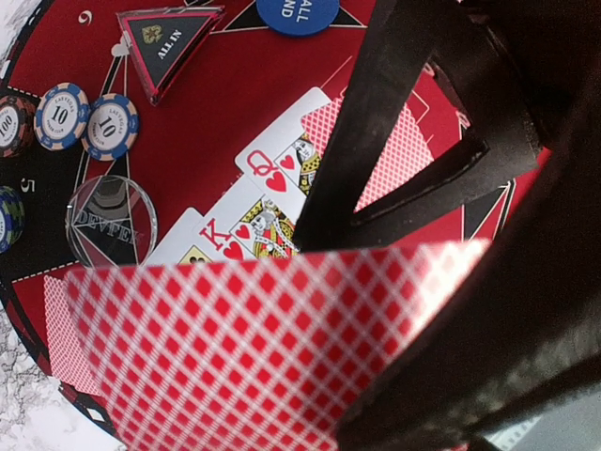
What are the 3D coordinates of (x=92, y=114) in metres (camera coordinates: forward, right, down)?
(0.149, -0.126, -0.069)

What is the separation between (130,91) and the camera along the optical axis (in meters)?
0.153

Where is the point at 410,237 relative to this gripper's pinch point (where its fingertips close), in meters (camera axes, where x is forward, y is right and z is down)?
(0.094, 0.063, -0.050)

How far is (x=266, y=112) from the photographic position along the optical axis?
0.165m

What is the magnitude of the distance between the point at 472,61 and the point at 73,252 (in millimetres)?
211

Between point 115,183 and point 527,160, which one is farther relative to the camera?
point 115,183

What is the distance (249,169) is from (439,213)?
11.3cm

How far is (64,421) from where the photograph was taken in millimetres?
186

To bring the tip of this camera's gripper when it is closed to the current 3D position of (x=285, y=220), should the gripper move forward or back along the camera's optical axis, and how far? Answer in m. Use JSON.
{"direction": "forward", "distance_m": 0.084}

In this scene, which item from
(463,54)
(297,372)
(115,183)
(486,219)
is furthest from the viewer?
(486,219)

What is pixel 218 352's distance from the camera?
3.7 cm

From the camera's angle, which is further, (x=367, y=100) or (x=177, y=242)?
(x=177, y=242)

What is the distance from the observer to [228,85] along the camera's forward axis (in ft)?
0.525

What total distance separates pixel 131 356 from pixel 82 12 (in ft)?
0.742

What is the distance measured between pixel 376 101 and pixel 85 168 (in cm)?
17.4

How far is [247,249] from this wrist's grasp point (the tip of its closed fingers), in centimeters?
10.0

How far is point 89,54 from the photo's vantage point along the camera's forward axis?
0.144 meters

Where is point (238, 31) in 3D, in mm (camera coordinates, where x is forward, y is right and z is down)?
(155, -39, -115)

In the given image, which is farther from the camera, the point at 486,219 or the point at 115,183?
the point at 486,219

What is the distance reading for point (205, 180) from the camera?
16.8 centimetres

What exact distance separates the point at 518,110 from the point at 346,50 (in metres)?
0.123

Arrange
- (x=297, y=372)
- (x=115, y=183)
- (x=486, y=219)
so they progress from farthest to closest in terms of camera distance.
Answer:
(x=486, y=219)
(x=115, y=183)
(x=297, y=372)

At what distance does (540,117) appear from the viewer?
0.068 meters

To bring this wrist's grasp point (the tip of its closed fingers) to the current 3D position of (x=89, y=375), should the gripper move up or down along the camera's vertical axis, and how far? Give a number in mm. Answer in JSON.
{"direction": "down", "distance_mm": 52}

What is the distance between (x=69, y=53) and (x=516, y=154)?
0.793ft

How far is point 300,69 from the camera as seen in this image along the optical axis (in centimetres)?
16.3

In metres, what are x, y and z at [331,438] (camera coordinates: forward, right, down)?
(0.040, 0.004, 0.031)
